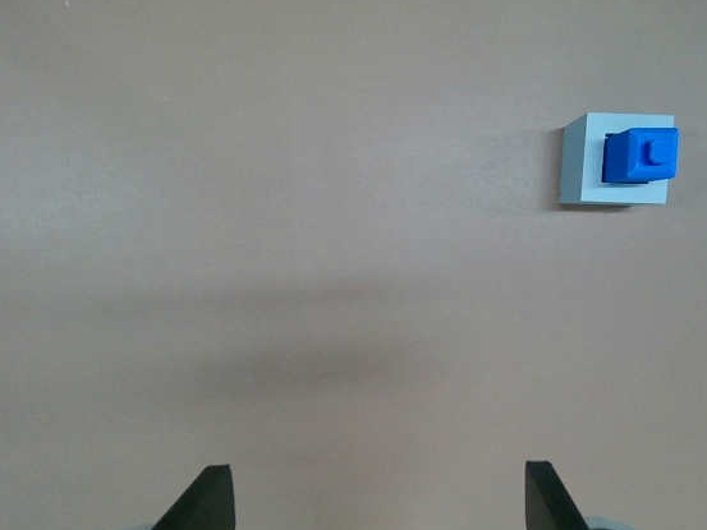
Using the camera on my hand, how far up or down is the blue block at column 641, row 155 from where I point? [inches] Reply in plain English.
In the eye-in-hand camera, the up/down gap between the gripper's aim and the blue block at column 641, row 155 is 5.5 in up.

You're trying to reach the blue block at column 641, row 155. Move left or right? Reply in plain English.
From the hand's current position, the blue block at column 641, row 155 is to the right.

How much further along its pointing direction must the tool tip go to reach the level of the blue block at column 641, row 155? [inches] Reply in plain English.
The forward distance from the fingertips along the gripper's pointing direction to the blue block at column 641, row 155 is 12.8 in.

